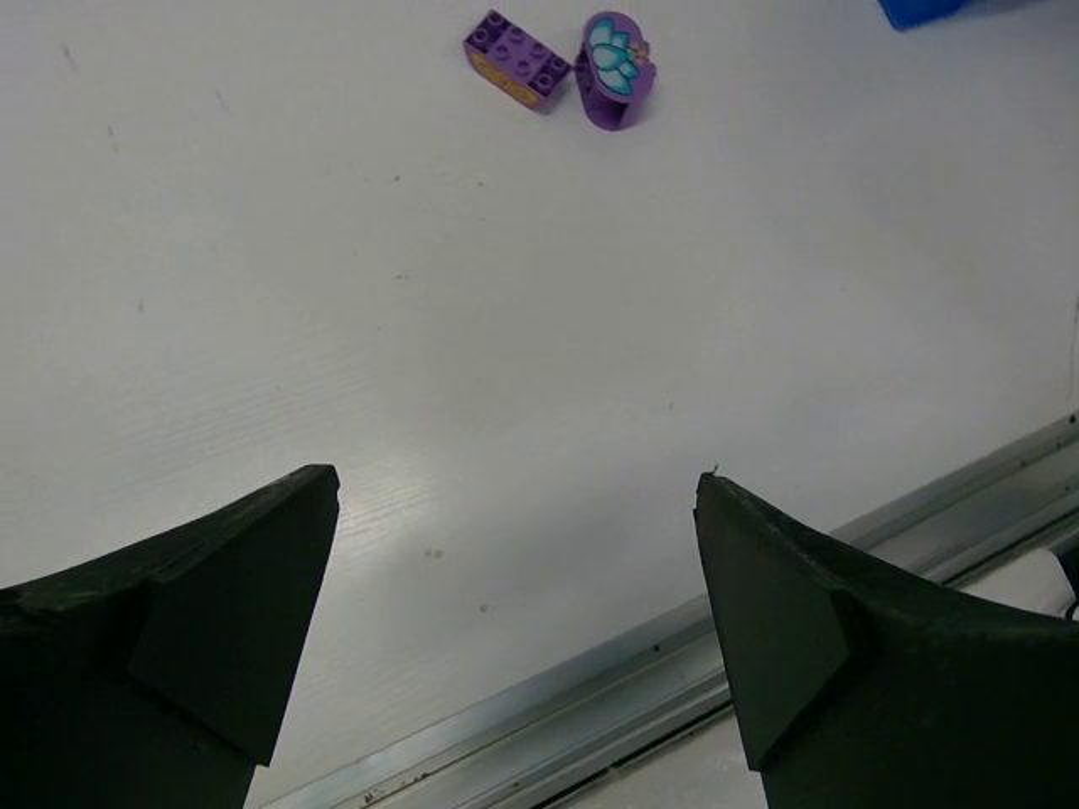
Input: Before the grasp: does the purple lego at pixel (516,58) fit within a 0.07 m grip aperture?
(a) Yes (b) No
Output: (a) Yes
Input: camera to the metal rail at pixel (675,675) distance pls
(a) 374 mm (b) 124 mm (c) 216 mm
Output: (a) 374 mm
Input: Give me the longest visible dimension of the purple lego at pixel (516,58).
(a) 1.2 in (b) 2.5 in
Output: (b) 2.5 in
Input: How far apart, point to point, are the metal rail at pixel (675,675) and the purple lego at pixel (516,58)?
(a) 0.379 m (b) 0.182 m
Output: (a) 0.379 m
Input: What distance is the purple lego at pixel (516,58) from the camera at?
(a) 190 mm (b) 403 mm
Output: (b) 403 mm
